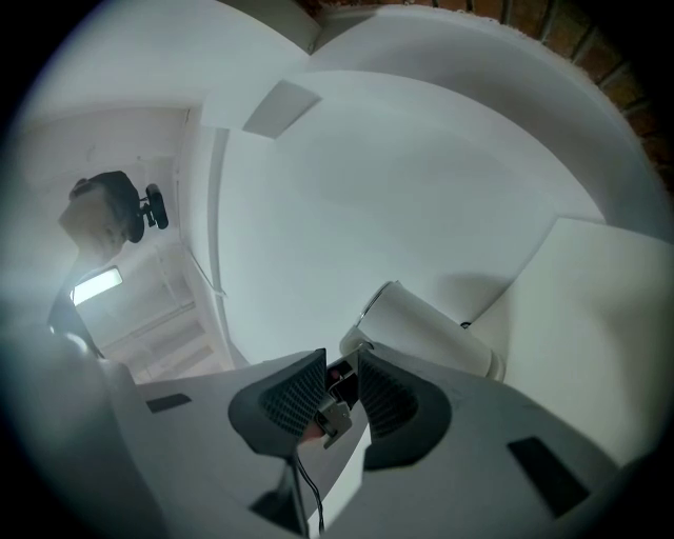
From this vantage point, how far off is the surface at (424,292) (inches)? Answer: It's roughly 14.5 inches from the lens.
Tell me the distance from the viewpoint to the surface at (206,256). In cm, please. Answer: 94.9 centimeters or so.
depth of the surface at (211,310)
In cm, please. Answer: 147.8 centimeters, roughly.
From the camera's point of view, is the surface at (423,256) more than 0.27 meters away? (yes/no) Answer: Yes
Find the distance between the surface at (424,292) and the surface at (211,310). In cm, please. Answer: Looks like 206.7 centimeters.
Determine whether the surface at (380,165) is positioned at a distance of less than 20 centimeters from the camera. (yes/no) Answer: No
